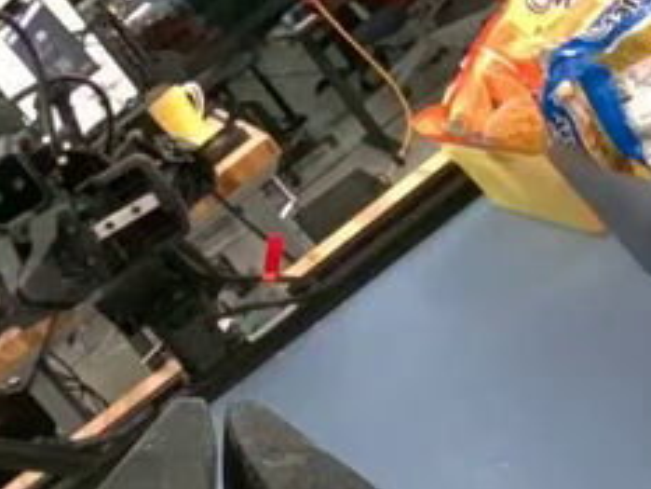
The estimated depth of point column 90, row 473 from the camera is 74.1 cm.
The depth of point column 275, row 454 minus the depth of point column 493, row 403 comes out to -39.3 cm.
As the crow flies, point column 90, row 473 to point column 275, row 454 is 70.1 cm.
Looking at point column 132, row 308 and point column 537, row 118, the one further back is point column 132, row 308.
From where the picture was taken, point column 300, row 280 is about 76.2 cm away.
